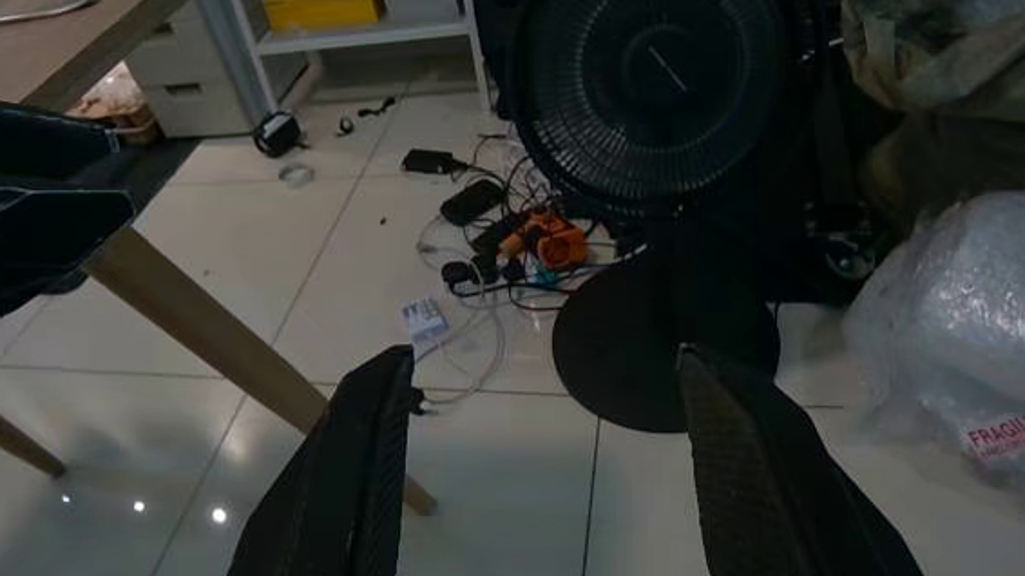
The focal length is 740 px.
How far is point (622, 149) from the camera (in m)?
0.772
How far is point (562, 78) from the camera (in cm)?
76.0
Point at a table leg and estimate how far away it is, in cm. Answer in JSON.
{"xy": [131, 267], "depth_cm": 53.7}
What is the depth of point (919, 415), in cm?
82.9
